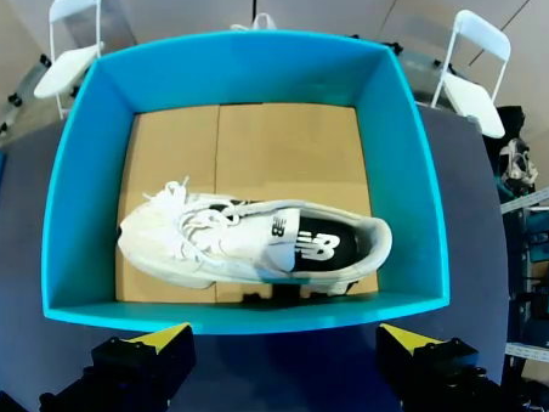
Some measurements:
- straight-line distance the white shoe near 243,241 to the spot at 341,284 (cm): 10.7
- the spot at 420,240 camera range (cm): 22.1
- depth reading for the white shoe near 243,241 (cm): 21.5
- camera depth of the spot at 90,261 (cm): 23.9
